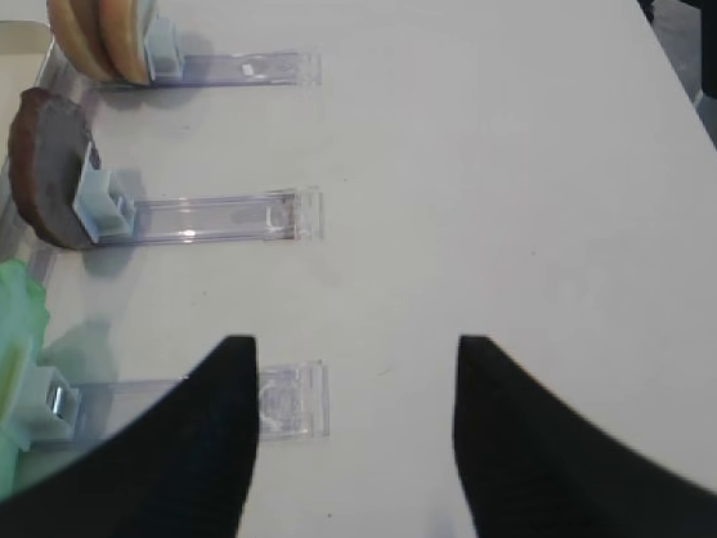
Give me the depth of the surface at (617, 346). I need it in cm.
33.6 cm.

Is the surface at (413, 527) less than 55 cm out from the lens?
Yes.

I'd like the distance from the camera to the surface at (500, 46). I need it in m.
0.487 m.

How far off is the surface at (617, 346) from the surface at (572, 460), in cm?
28.3 cm.

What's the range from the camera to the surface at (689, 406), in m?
0.318 m.

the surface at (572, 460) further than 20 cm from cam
No.

